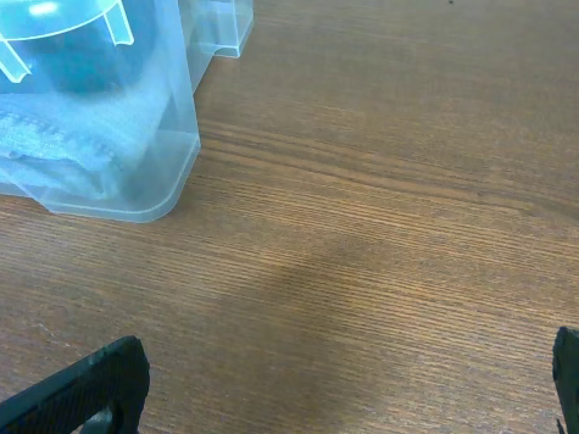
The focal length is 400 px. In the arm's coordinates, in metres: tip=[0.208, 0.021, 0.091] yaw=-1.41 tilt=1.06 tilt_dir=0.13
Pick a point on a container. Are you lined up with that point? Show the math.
Container: at (76, 67)
Spot straight below the gripper: (320, 424)
Offset right in the image ≈ -0.101 m
Offset up in the image ≈ 0.107 m
Image right, in the arm's axes = (cos(yaw), sin(yaw)) = (cos(-1.41), sin(-1.41)) = (0.160, -0.987)
Image up, in the arm's axes = (-sin(yaw), cos(yaw)) = (0.987, 0.160)
Move = offset right * image right + offset up * image up = -0.101 * (0.160, -0.987) + 0.107 * (0.987, 0.160) = (0.089, 0.117) m
Target = tip + move = (0.208, 0.021) + (0.089, 0.117) = (0.297, 0.138) m
Length of the move = sqrt(0.089^2 + 0.117^2) = 0.147 m
Lined up (within 0.02 m)? 0.147 >= 0.02, so no
